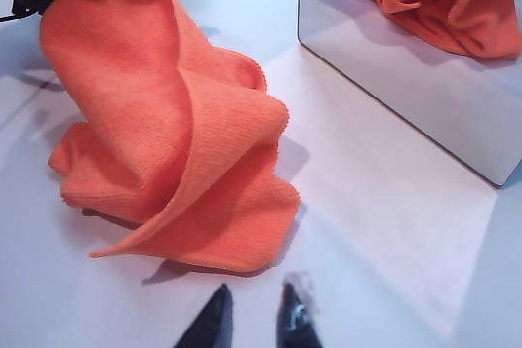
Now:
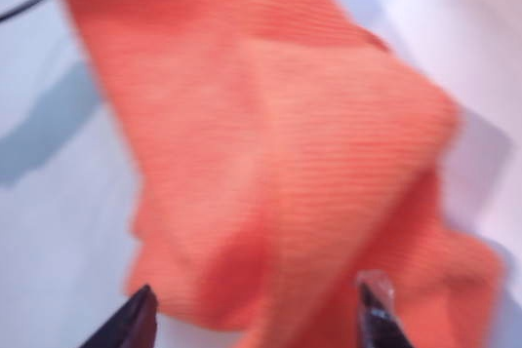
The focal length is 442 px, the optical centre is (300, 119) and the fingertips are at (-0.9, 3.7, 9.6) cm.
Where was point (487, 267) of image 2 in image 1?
[294, 196]
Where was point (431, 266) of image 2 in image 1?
[258, 193]
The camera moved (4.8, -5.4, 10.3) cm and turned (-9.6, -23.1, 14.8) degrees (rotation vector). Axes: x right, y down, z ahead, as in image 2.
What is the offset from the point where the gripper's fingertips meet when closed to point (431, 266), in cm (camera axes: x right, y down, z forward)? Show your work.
In image 1: (258, 193)
Lens distortion: small
Corrected for the turn = (258, 193) rotated by (9.6, 23.1, -14.8) degrees = (450, 105)
Parallax in y = 105 - 266 = -161 px
Pixels from centre = 105 - 119 = -14 px
Depth = (focal length * move down - pixels from centre * move ahead) / parallax = (442 * (-5.4) - (-14) * 10.3) / (-161) = (-2386.8 - (-144.2)) / (-161) = -2242.6 / (-161) = 13.9 cm
Right of the camera = (x - centre x) * depth / focal length = (431 - 300) * 13.9 / 442 = 4.1 cm
Down from the camera = (y - centre y) * depth / focal length = (266 - 119) * 13.9 / 442 = 4.6 cm
From the fingertips = (right, down, depth) - fingertips = (4.1, 4.6, 13.9) - (-0.9, 3.7, 9.6) = (5.0, 0.9, 4.3) cm
Between the fingers? no
